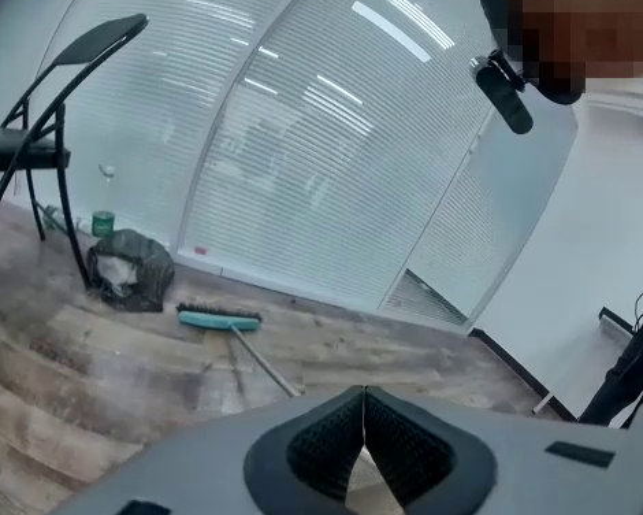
the point at (510, 323) distance from lens	1253 millimeters
real distance the point at (510, 323) to the point at (289, 206)	1938 millimeters
nearer to lens (the point at (335, 299) / the point at (289, 206))	the point at (289, 206)
Euclidean distance the point at (493, 173) to the point at (505, 392)	1387 millimeters
